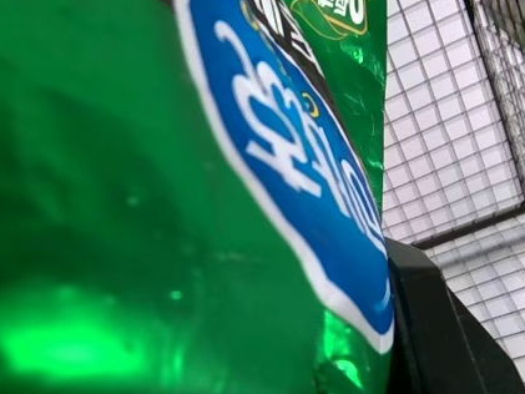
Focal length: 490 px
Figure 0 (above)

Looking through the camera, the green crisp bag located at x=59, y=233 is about 41 mm away.
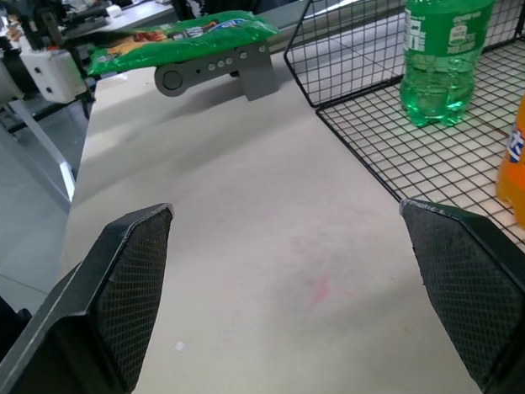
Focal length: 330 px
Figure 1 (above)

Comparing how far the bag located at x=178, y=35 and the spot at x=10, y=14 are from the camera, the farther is the bag located at x=178, y=35.
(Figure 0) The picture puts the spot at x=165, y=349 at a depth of 44 mm.
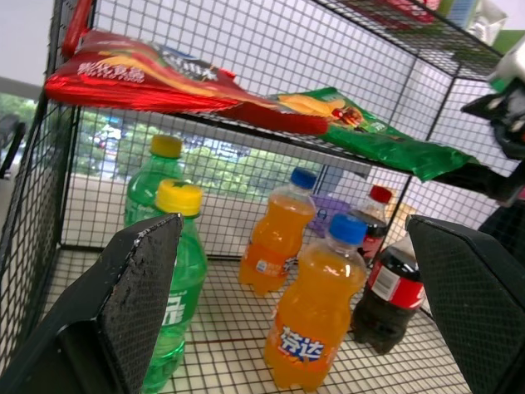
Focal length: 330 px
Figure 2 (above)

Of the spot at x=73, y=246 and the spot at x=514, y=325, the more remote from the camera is the spot at x=73, y=246.
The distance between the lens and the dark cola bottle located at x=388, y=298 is 342 mm.
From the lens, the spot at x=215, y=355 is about 296 mm away.
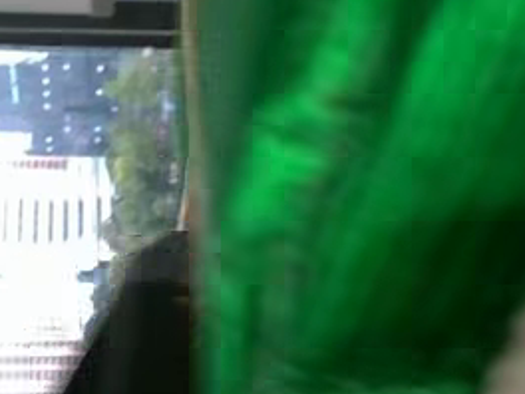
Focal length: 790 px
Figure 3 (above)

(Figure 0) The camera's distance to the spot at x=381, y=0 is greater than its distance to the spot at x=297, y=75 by 43 mm.
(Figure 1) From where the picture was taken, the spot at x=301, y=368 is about 175 mm away.
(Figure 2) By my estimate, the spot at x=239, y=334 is 327 mm from the camera.
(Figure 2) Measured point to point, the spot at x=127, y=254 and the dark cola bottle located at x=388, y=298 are 331 mm apart.
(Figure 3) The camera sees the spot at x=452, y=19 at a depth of 52 mm.
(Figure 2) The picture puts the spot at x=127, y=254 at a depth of 69 mm.
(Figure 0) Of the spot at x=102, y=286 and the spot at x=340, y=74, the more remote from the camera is the spot at x=340, y=74.
